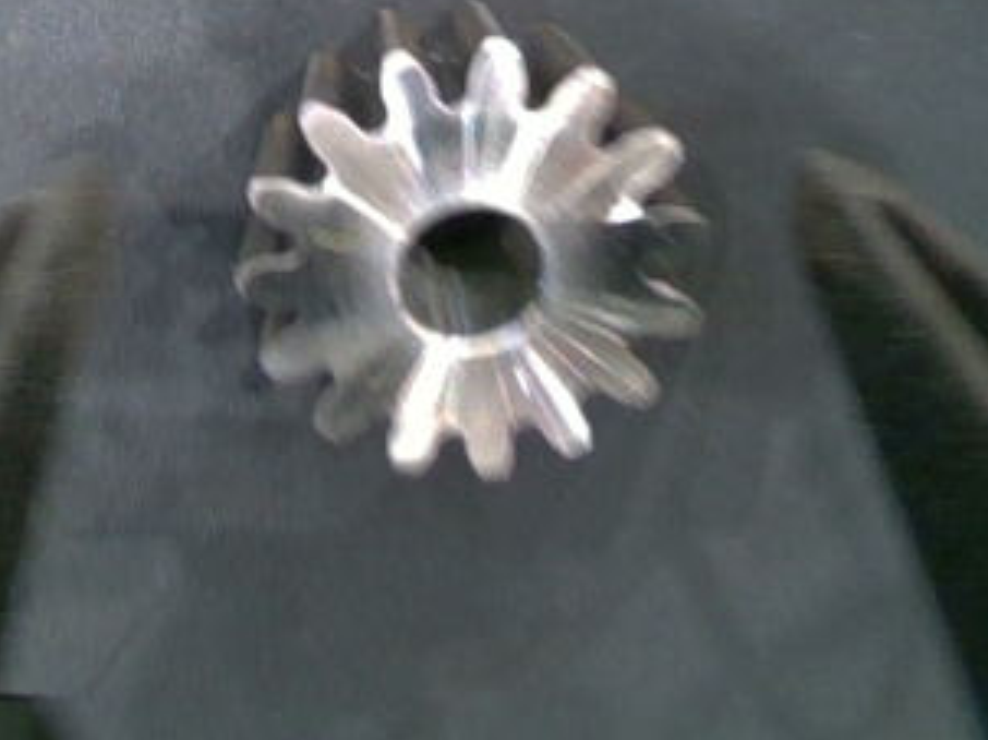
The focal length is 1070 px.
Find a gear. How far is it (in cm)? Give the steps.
Location: (440, 214)
Edges: (303, 99), (626, 405)
Apparent size = √((626 - 303)² + (405 - 99)²) = 445 px
Physical size ≈ 4.9 cm
Distance = focal length × physical size / apparent size = 1070 × 4.9 / 445 = 11.8 cm
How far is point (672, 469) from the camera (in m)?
0.156
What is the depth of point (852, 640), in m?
0.167
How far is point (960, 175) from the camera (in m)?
0.139
